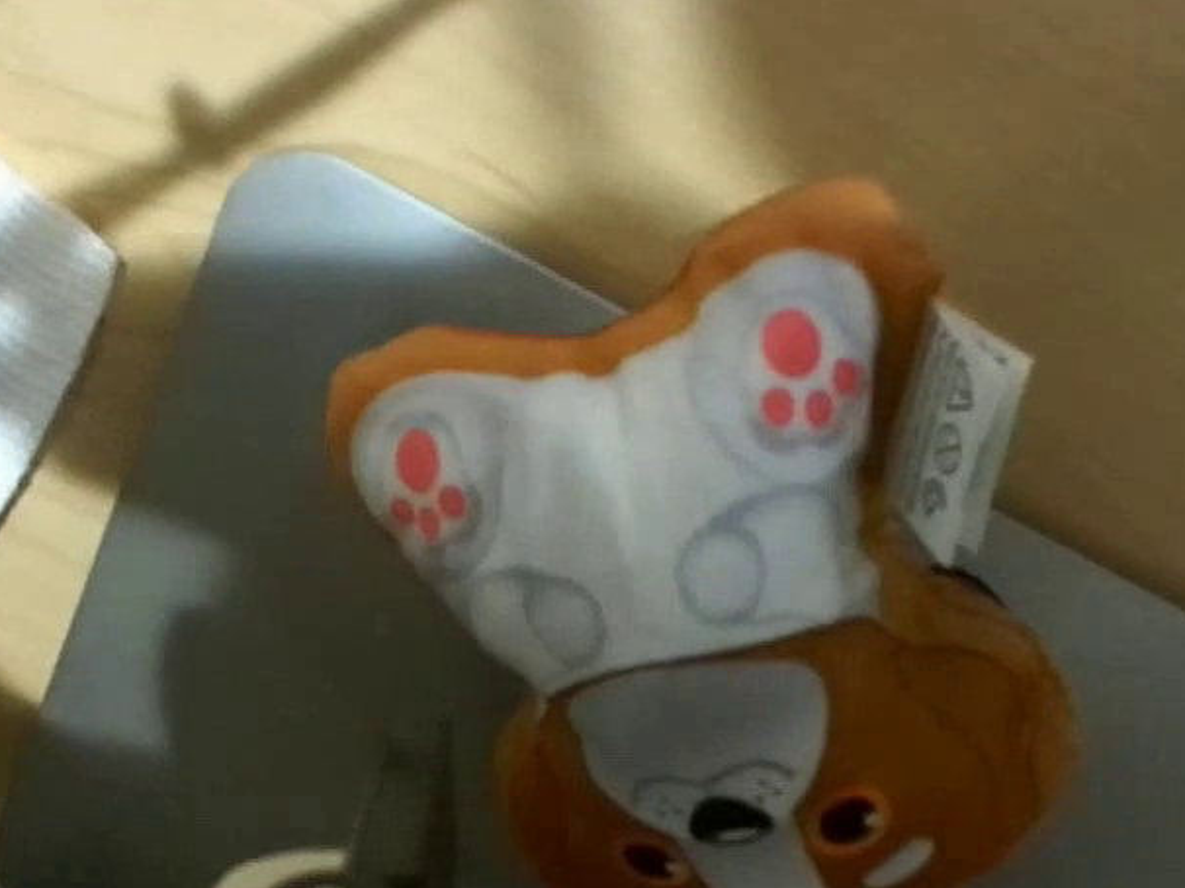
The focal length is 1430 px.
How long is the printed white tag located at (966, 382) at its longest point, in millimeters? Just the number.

34

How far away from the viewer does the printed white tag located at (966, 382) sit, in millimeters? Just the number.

207

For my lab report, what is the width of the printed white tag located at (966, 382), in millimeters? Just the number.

17

